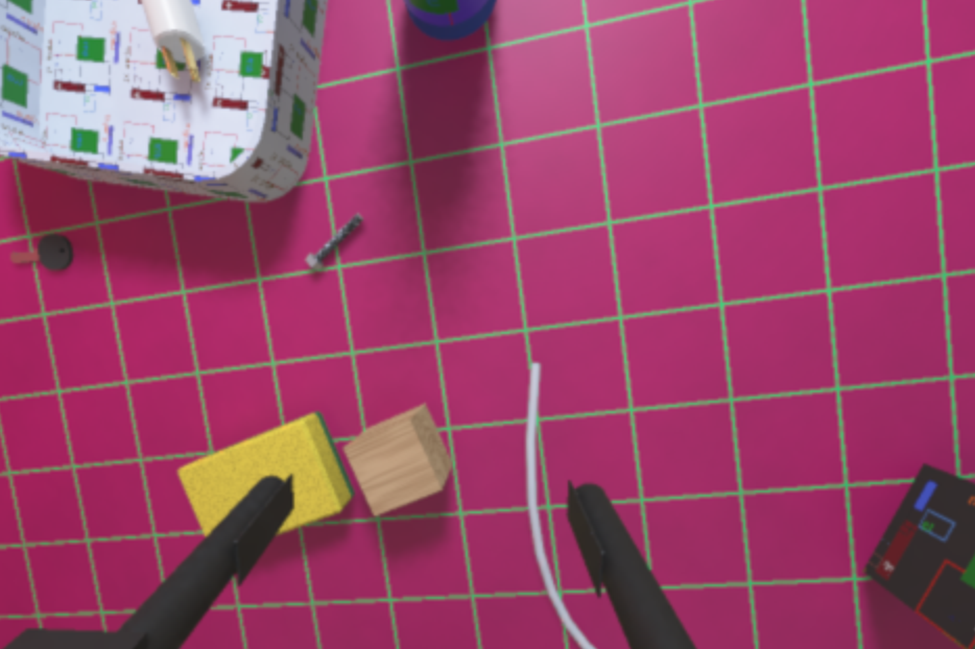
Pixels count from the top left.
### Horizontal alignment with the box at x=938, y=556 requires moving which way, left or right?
Right.

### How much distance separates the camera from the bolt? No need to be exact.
Approximately 286 millimeters.

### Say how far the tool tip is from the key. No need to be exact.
Approximately 345 millimeters.

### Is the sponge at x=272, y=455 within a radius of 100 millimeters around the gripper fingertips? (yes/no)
No.

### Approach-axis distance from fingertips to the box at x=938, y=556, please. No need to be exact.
Approximately 94 millimeters.

